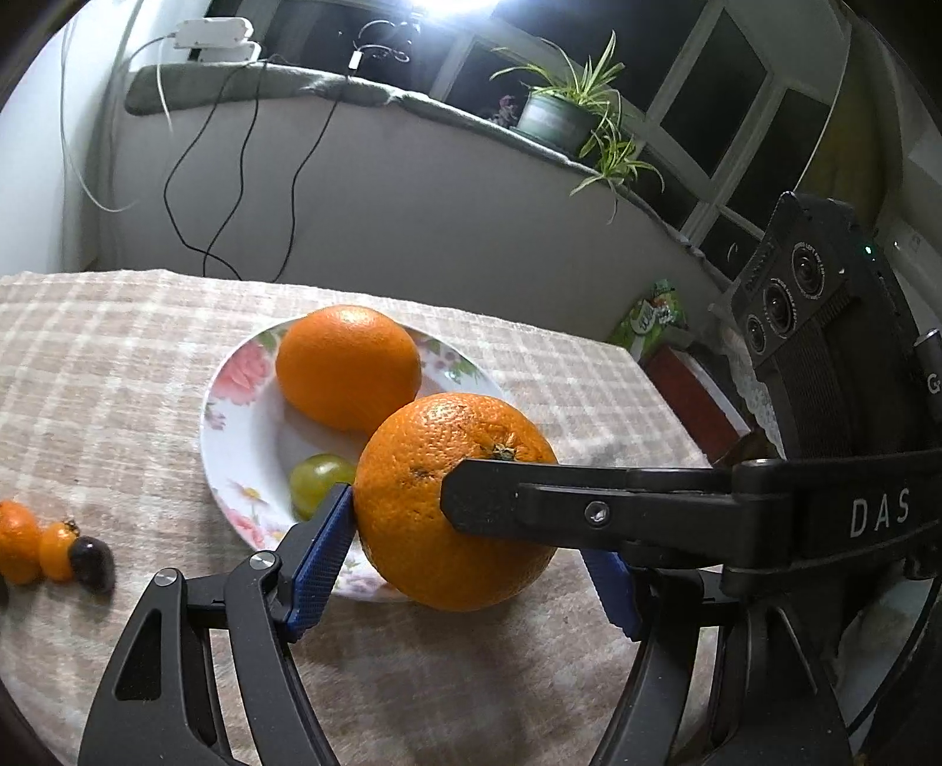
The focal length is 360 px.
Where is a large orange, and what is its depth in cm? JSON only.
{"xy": [348, 368], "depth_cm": 16.0}
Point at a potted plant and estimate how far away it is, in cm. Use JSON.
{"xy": [564, 110], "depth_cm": 49.3}
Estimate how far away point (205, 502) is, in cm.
13.7
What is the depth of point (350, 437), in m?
0.195
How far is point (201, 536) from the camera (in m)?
0.124
